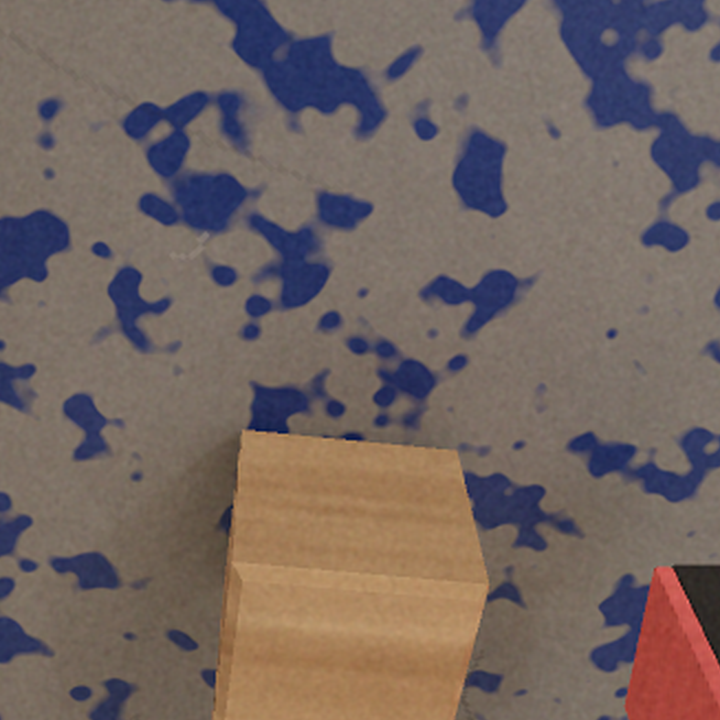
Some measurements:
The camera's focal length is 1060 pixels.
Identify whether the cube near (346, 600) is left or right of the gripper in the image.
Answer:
It's right for the cube near (346, 600).
